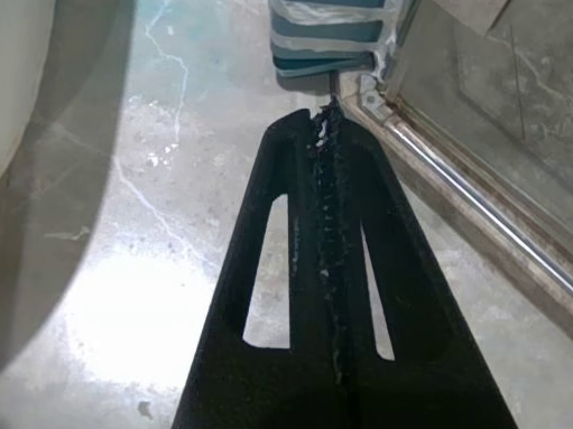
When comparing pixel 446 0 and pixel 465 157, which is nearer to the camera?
pixel 446 0

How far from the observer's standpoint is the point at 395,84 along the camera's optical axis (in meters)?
0.693

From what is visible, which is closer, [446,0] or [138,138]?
[446,0]

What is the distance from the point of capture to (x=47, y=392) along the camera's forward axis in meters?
0.663

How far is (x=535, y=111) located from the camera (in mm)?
575

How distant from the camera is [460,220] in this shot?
2.430 ft

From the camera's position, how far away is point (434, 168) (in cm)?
72.7

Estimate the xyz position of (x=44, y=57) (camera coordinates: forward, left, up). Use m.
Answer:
(0.764, 0.265, 0.171)

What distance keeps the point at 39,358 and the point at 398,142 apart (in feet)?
1.325

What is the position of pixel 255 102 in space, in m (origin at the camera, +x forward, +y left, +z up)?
(0.768, 0.035, 0.120)

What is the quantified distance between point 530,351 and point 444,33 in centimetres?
32.6

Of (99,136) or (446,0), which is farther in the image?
(99,136)

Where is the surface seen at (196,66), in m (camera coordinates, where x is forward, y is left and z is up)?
(0.775, 0.099, 0.161)

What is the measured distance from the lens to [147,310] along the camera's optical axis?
0.694m

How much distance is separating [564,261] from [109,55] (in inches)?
20.19

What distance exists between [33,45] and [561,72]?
20.17 inches

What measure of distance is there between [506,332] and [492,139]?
0.197 metres

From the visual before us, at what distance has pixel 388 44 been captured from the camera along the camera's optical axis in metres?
0.672

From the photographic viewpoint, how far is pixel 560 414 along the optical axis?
0.691 m

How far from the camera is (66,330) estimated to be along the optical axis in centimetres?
68.2

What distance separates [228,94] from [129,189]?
148 millimetres
